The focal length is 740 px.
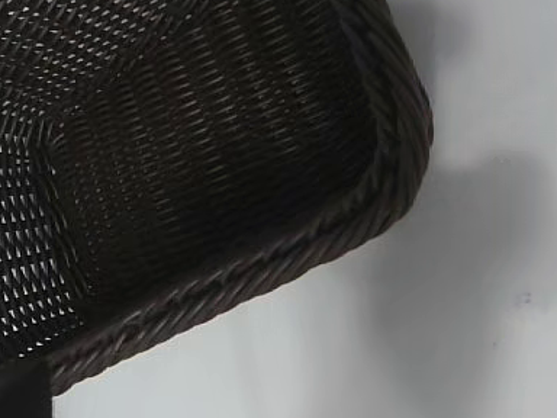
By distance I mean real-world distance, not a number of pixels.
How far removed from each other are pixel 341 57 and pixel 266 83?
0.043 m

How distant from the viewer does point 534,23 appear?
1.047 feet

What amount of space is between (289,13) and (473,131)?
113 millimetres

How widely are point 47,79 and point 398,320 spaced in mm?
233

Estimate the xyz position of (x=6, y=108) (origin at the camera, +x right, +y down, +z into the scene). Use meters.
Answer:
(-0.152, -0.056, 0.425)

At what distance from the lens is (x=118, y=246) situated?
41.4 cm

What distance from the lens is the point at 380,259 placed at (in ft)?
1.123

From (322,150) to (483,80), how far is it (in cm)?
8.0

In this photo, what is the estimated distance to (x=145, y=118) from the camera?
41.4 centimetres

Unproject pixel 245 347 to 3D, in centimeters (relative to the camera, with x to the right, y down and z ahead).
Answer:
(-1.6, 7.0, 37.3)

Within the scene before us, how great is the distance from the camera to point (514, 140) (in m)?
0.317

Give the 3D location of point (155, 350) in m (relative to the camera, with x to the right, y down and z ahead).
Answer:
(-0.066, 0.076, 0.401)

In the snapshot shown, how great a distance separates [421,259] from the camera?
332 millimetres

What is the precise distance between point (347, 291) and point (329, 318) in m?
0.016

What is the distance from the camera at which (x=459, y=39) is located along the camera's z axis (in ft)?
1.106

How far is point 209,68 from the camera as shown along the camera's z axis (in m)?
0.395

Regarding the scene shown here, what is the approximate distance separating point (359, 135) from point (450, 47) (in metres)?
0.058

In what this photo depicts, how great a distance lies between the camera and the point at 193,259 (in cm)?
38.5
